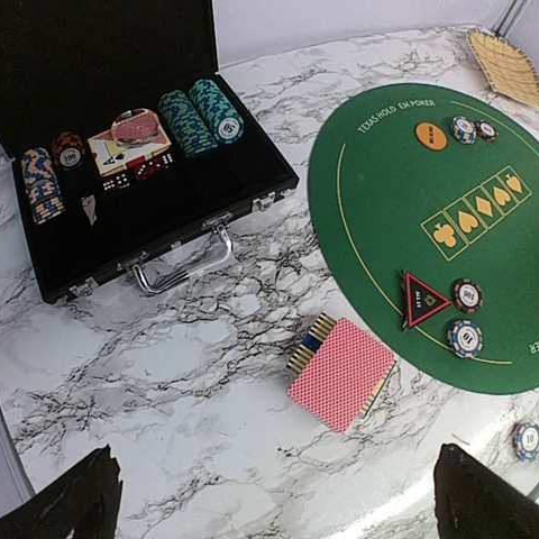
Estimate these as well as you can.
Tell me whether the red-black triangle marker at (426, 302) is left or right of the end effector.
(a) right (b) left
(a)
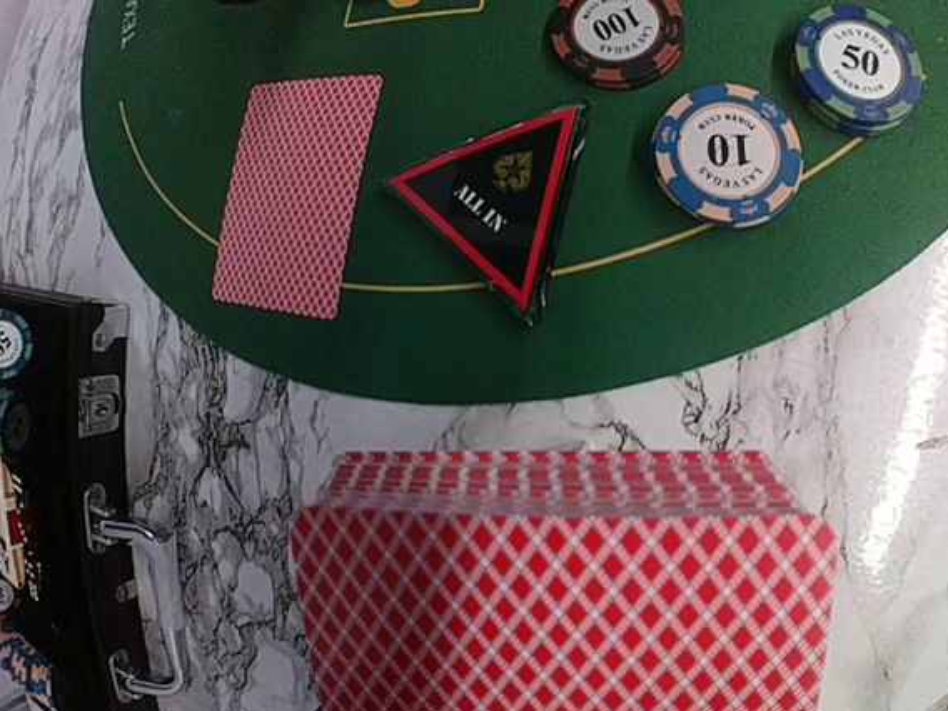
Tell me whether the red-black triangle marker at (493, 192) is left or right of the end effector.
(a) left (b) right
(a)
